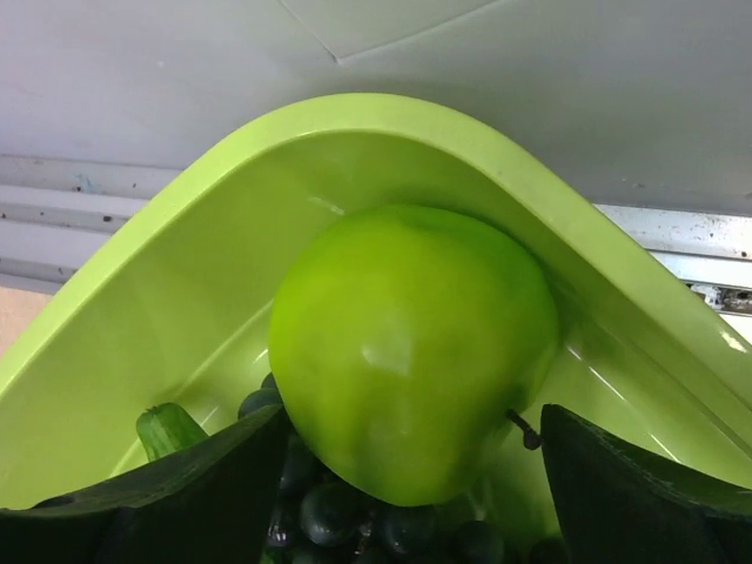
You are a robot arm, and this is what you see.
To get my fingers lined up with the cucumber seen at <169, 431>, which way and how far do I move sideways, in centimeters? Roughly 9 cm to the left.
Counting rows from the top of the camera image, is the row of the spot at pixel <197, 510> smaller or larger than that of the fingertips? The row number is larger for the spot at pixel <197, 510>.
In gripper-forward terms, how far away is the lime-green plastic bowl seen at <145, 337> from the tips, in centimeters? 2 cm in the pointing direction.
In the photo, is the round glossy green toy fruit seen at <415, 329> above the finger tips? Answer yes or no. Yes.
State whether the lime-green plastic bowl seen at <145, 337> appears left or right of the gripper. From what I can see, left.
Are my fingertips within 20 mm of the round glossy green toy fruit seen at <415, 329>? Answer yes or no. No
